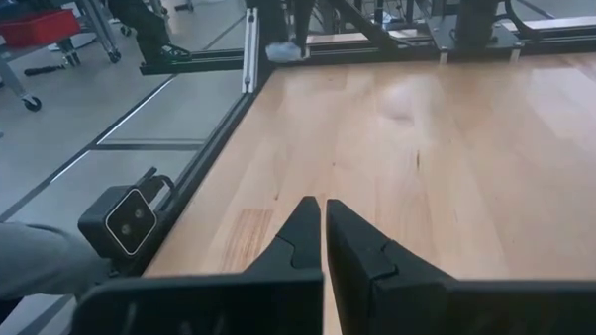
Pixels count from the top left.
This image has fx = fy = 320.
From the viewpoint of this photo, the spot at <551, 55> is 50 centimetres away.
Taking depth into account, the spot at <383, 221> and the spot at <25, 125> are 315 centimetres apart.
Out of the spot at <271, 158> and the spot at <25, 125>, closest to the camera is the spot at <271, 158>.
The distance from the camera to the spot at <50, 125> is 244 centimetres.
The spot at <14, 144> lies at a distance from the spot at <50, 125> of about 26 centimetres.
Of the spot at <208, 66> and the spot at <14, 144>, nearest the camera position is the spot at <208, 66>.
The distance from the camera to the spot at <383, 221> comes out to 28 centimetres.
